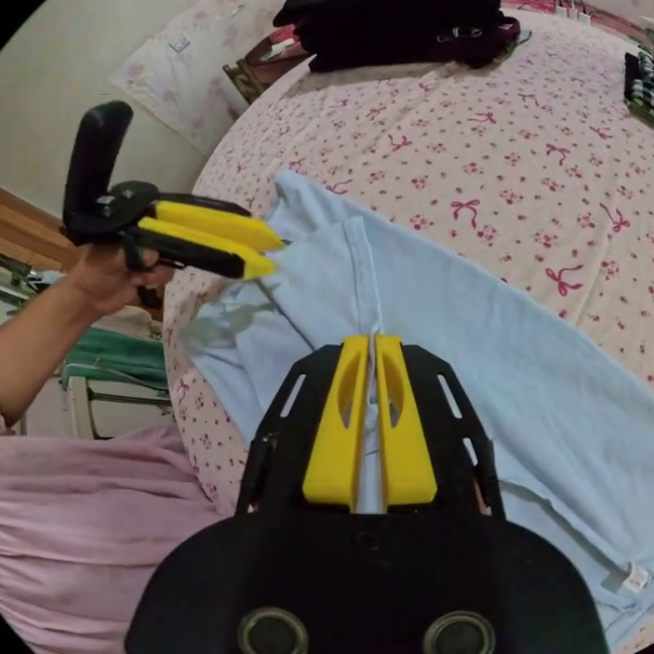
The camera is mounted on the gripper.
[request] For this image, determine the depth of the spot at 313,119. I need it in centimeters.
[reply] 33.2
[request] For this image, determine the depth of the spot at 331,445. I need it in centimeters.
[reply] 7.0
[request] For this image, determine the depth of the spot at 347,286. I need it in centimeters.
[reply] 20.8
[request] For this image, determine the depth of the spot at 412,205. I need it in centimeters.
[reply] 20.9
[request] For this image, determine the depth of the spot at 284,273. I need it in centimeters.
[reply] 24.3
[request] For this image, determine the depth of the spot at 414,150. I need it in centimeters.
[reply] 22.7
